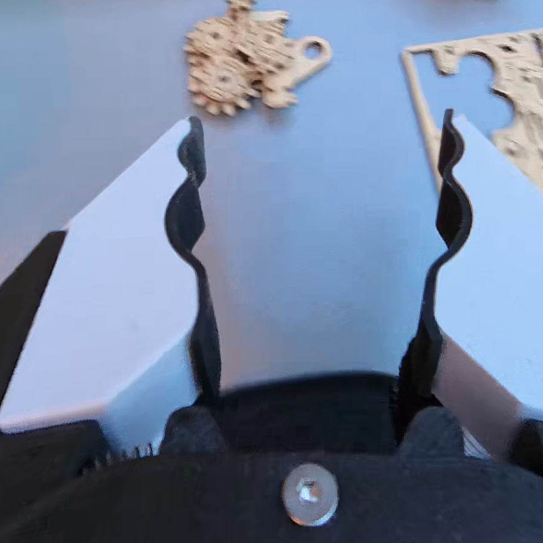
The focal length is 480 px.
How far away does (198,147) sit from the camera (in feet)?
0.415

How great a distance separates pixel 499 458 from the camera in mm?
71

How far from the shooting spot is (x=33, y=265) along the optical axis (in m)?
0.090

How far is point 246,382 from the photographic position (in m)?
0.192

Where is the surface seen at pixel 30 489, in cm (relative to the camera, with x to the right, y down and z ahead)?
(-2.6, 2.3, 6.5)

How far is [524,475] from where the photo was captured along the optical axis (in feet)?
0.182

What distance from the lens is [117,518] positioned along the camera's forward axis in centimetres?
5.8

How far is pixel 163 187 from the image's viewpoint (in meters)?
0.103

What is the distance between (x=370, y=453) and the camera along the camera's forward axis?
6.66 inches

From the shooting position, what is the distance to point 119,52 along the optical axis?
20.9 centimetres

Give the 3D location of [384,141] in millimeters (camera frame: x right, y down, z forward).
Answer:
(50, -58, 199)
